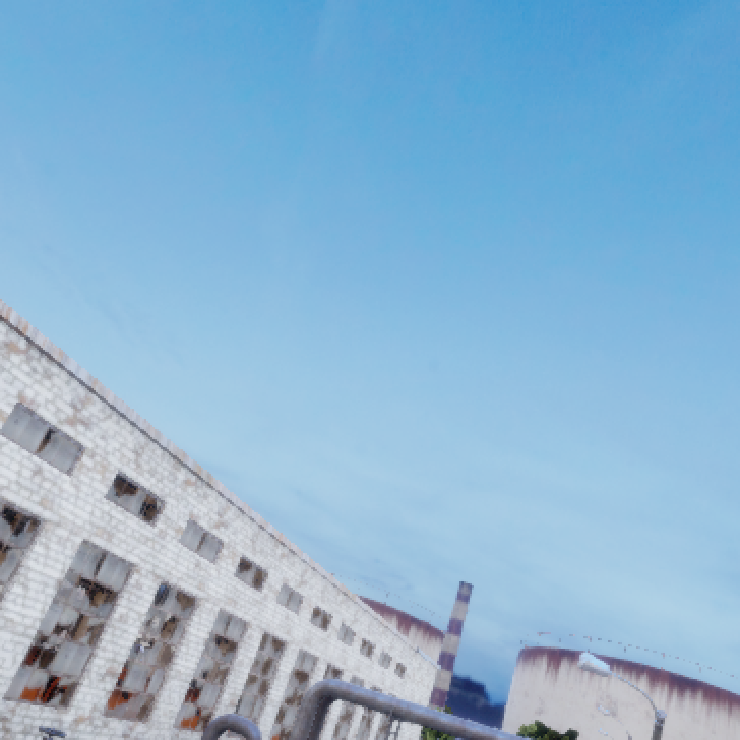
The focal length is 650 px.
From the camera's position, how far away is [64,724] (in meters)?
20.5

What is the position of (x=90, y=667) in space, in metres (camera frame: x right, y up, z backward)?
(-9.55, -10.33, -21.43)

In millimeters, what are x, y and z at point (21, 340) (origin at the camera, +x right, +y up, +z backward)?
(-9665, 623, -18727)

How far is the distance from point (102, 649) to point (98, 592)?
2597cm

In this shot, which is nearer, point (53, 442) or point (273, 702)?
point (53, 442)

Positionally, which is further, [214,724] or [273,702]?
[273,702]

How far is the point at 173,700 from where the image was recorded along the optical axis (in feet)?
83.4

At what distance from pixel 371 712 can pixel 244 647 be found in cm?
2277

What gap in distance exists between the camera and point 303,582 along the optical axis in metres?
34.6

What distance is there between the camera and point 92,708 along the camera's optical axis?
850 inches

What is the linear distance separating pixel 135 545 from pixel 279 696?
15.6 m

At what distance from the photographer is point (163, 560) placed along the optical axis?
2442cm

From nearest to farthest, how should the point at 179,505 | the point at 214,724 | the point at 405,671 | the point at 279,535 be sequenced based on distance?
the point at 214,724 < the point at 179,505 < the point at 279,535 < the point at 405,671

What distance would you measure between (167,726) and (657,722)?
1890 cm

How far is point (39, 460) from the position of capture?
1937 cm

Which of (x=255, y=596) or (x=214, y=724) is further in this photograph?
(x=255, y=596)

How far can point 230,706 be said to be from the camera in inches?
1147

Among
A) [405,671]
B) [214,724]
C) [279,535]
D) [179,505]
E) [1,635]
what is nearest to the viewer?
[1,635]

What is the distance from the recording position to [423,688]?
2258 inches

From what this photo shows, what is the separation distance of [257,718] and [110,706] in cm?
835

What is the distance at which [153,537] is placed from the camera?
23.9 m

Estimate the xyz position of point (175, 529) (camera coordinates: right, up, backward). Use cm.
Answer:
(-751, -640, -2494)

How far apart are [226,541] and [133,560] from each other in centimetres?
551
